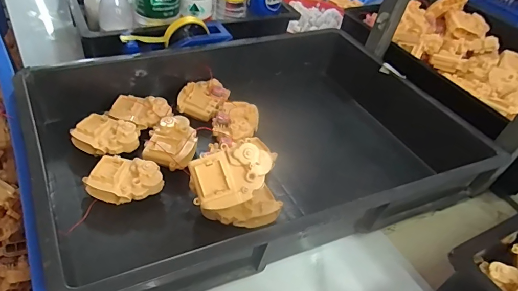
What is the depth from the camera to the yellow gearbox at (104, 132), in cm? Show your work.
Edges: (71, 129), (138, 146)
Real size across the line of sight ≈ 10.7 cm
Apparent size = √((138 - 71)² + (146 - 129)²) = 69 px
Focal length ≈ 380 px
Distance = focal length × real size / apparent size = 380 × 10.7 / 69 = 58.9 cm
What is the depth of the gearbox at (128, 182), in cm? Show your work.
Edges: (82, 178), (163, 187)
Real size across the line of sight ≈ 11.2 cm
Apparent size = √((163 - 82)² + (187 - 178)²) = 81 px
Distance = focal length × real size / apparent size = 380 × 11.2 / 81 = 52.5 cm
